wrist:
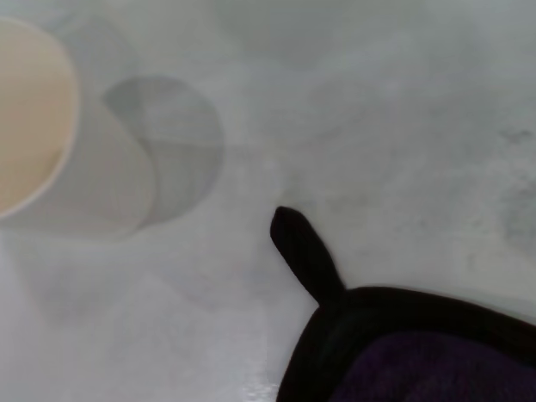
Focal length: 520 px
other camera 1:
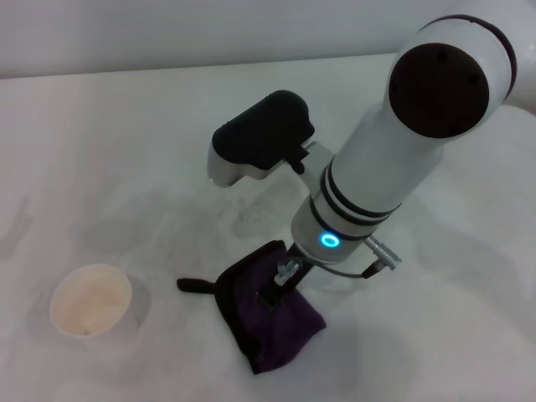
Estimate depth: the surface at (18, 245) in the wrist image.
33.5 centimetres
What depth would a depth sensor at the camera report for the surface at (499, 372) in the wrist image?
26.5 centimetres
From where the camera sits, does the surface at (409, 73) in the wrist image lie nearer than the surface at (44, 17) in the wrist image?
Yep
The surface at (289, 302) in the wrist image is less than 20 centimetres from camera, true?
Nope
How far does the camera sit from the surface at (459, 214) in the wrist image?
29.2 centimetres
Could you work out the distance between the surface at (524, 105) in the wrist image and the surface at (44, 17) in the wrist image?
31.7 centimetres
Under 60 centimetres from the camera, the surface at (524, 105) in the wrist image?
Yep
